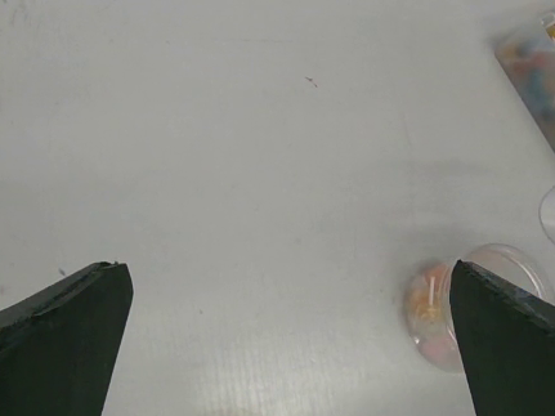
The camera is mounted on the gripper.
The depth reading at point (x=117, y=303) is 6 in.
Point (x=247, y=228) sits 16 in from the camera.
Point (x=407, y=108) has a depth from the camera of 19 in.
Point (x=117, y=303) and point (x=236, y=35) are 13 in apart.
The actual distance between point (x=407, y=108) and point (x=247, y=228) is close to 7 in.
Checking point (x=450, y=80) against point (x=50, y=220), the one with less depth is point (x=50, y=220).
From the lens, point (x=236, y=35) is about 18 in away.
